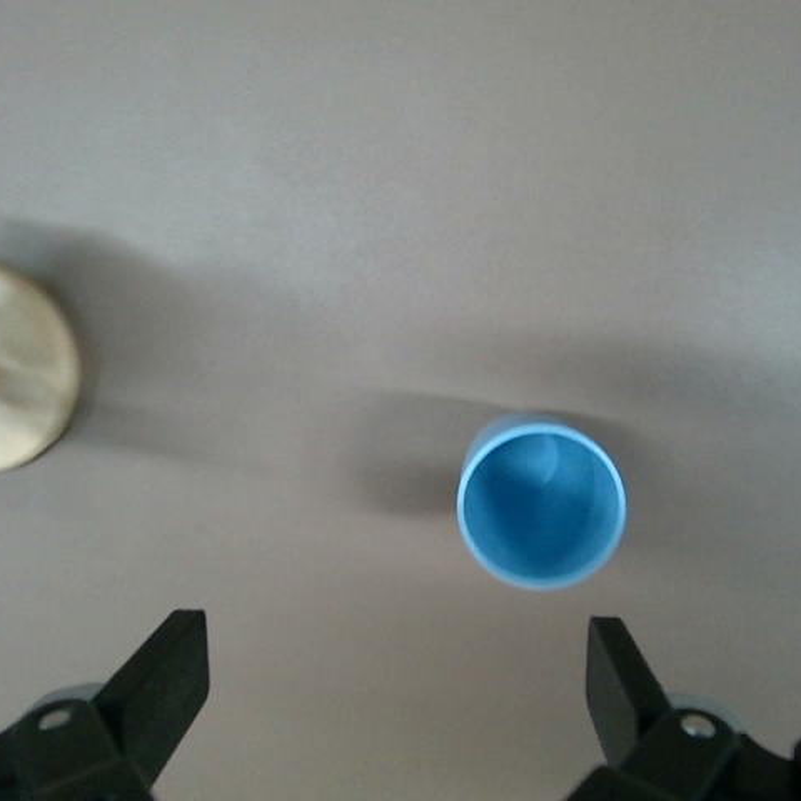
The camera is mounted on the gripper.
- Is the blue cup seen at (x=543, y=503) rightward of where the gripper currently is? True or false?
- true
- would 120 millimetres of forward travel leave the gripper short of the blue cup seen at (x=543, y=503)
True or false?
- true
